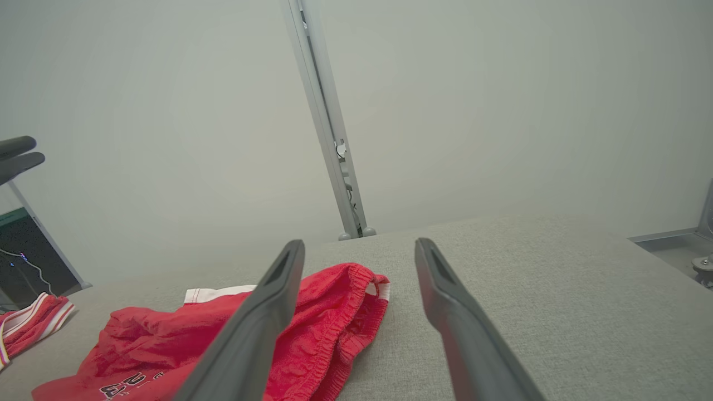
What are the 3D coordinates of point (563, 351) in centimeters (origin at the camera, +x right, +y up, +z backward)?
(16.3, -11.9, -20.8)

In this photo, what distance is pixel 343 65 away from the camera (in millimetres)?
646

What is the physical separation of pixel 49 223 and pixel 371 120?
1.046m

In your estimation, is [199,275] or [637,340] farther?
[199,275]

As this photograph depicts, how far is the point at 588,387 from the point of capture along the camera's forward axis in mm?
180

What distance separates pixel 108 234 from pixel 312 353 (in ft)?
3.103

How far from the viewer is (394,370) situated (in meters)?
0.227

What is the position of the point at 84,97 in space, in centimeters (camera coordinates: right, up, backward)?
(-70.2, 26.5, -68.7)

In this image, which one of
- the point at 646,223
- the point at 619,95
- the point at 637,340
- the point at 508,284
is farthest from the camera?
the point at 646,223

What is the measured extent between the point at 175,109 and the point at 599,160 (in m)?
1.086

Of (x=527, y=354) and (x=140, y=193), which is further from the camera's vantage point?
(x=140, y=193)

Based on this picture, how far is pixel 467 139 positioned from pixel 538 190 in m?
0.245

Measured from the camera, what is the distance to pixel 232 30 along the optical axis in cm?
62.6

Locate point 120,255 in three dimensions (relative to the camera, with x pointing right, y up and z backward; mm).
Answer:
(-743, -178, -856)

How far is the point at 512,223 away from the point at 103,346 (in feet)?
1.735

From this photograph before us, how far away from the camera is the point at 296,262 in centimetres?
9.6

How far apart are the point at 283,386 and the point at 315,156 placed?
572 millimetres

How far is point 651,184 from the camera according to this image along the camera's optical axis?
2.278 feet

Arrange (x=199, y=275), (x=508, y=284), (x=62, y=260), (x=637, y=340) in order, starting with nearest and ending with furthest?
(x=637, y=340), (x=508, y=284), (x=199, y=275), (x=62, y=260)

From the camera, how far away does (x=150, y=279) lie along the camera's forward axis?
52.6 centimetres

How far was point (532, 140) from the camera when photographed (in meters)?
0.676

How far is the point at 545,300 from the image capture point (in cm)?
25.7
